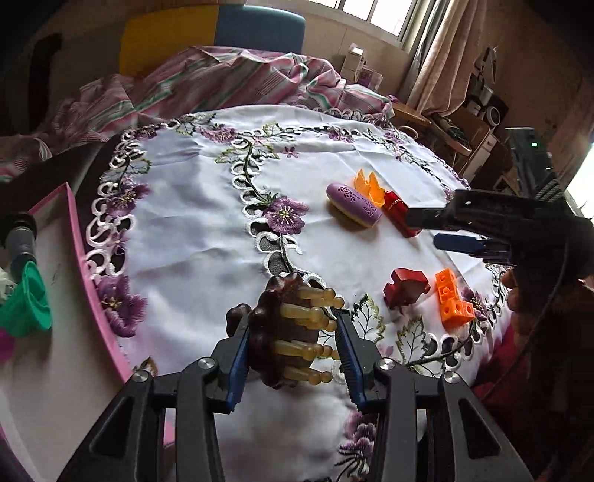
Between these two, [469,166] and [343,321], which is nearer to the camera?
[343,321]

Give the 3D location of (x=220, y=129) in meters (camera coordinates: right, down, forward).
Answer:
(-0.131, -0.227, 0.337)

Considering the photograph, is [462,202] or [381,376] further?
[462,202]

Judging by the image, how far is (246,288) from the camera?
0.599ft

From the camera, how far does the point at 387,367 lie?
0.07m

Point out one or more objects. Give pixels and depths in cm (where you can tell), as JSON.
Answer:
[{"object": "pink-rimmed tray", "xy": [76, 239]}, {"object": "small bottle", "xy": [20, 237]}, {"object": "green cup", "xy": [28, 304]}, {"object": "striped cloth", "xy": [223, 78], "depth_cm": 43.8}, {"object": "embroidered white tablecloth", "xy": [193, 230], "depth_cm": 20.4}]

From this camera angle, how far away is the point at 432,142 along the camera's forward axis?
1334 millimetres

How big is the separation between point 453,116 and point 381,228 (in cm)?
187.7

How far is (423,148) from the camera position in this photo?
558 millimetres

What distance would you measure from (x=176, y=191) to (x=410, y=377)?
270mm

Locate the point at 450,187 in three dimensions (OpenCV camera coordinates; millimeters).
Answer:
(382, -176, 444)

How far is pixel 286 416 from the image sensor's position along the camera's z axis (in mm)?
128

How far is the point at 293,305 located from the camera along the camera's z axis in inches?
3.98

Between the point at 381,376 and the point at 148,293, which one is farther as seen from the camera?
the point at 148,293

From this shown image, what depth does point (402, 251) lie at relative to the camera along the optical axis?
0.844ft

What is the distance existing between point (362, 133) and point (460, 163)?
1.76 m

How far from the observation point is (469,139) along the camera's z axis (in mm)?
1323

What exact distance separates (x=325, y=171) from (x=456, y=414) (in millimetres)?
334
